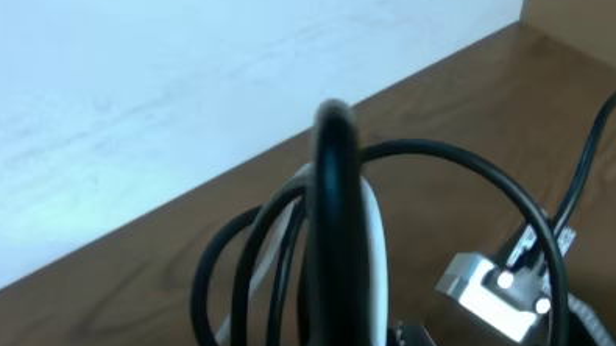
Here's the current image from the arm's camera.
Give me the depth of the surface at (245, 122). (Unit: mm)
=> 663mm
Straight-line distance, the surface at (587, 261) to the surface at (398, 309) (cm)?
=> 23.5cm
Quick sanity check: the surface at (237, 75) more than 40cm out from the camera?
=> yes
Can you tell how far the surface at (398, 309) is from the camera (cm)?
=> 53.0cm
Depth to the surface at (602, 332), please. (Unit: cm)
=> 19.9cm
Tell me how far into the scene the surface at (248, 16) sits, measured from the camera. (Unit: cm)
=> 57.8cm
